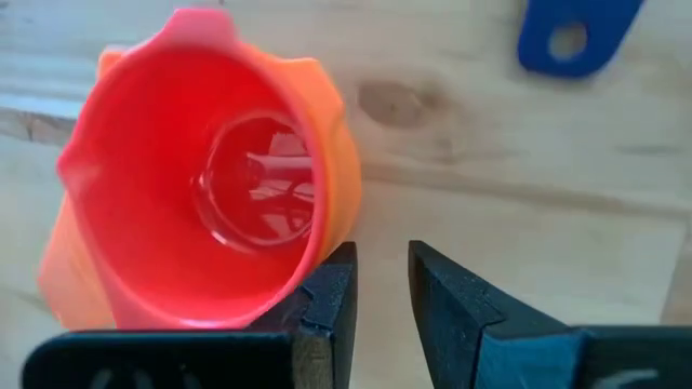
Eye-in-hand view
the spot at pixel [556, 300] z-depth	12.8 cm.
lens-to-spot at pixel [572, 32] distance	10.9 cm.
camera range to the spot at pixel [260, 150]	14.0 cm.
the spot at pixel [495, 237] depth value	13.0 cm.
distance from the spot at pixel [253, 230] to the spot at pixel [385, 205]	5.5 cm.
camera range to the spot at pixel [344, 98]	13.8 cm.
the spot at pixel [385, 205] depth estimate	13.9 cm.
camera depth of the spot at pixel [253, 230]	14.3 cm.
